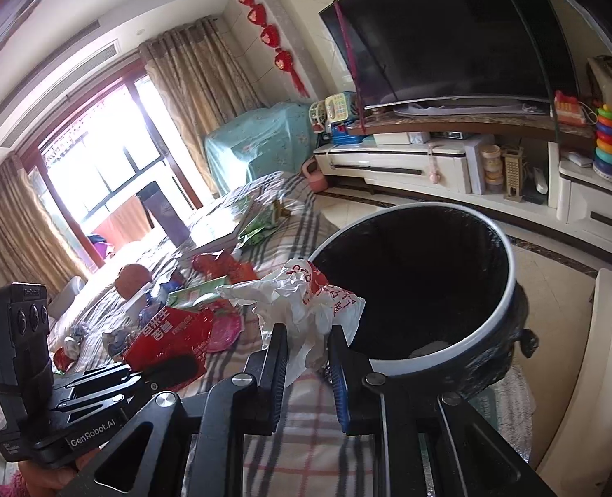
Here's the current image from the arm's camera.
Quick one: depth of the crumpled white plastic bag at (299, 299) (cm)? Return JSON.
Answer:
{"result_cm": 10.9}
Check whether the bin at (500, 316) lies at a greater depth than the TV cabinet at (403, 169). Return JSON.
Answer:
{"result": false}
The spot at pixel (122, 347) to the crumpled white plastic bag at (299, 299), how far (cm)? Return JSON.
Answer:
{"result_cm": 36.4}
Need to know how much deeper the spot at pixel (122, 347) is than the spot at pixel (174, 451). Measure in cm. Return JSON.
Answer:
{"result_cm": 25.1}
Estimate how far from the lens the spot at pixel (391, 285) is. Measure in cm. Return JSON.
Answer:
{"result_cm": 30.4}
